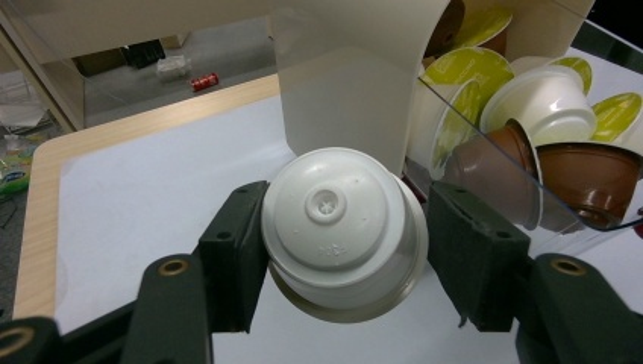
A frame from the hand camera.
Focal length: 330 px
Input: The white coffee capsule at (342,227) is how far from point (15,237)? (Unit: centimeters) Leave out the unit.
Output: 154.8
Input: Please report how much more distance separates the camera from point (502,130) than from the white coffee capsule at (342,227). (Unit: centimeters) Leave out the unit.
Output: 7.1
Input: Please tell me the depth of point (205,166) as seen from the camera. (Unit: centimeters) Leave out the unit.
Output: 35.1
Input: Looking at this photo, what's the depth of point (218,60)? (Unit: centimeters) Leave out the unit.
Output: 201.1
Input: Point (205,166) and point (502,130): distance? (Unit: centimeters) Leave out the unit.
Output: 28.9
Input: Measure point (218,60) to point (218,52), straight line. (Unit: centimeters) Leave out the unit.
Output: 11.2
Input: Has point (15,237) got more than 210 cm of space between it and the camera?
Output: no
